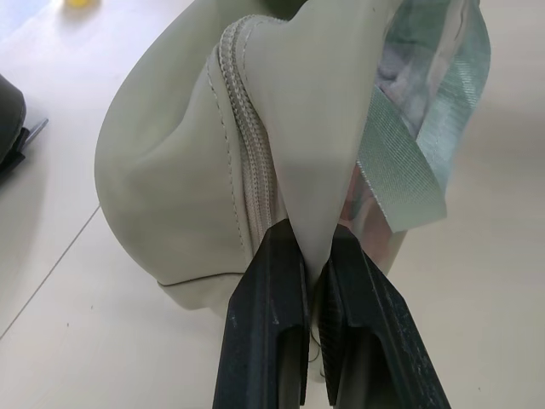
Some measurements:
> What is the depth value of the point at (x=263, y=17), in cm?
I'd say 9 cm.
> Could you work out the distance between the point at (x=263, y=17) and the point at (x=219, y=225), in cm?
About 6 cm, straight-line.
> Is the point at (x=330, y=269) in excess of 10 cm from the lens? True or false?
false
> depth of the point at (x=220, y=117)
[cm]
The point at (x=220, y=117) sits about 9 cm away.
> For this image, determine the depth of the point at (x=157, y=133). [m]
It's roughly 0.10 m from the lens.
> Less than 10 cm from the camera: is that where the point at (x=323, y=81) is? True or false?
true
